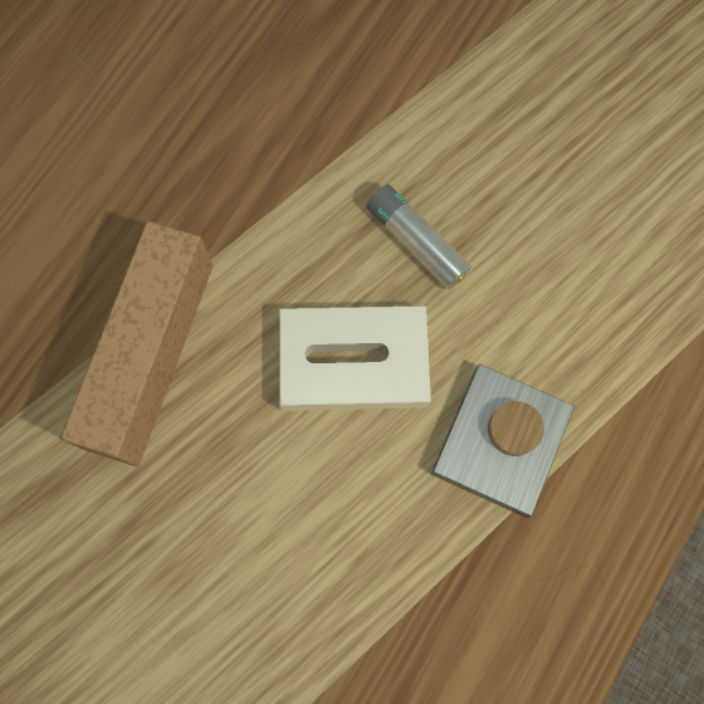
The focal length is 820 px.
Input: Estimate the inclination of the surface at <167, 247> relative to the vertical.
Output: 90°.
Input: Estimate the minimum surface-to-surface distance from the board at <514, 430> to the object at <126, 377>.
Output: 146 millimetres.
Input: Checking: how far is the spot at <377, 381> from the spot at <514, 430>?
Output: 73 millimetres.
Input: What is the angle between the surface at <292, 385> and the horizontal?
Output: 0°.
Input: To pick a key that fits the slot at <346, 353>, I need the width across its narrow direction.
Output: 10 millimetres.
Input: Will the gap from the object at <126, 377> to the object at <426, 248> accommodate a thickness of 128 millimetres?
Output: No.
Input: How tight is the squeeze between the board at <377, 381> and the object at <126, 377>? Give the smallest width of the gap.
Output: 45 millimetres.
